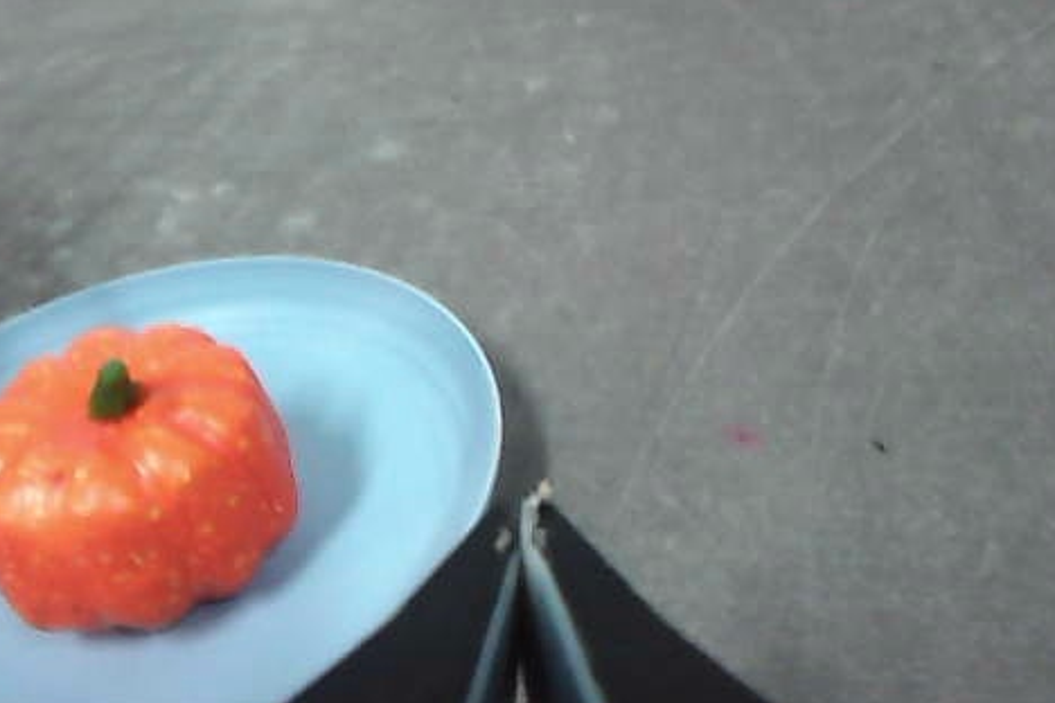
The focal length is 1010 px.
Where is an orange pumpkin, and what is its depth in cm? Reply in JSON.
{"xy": [127, 492], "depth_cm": 23.1}
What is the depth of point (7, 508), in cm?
23.0
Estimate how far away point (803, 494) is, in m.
0.27
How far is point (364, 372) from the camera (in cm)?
32.9
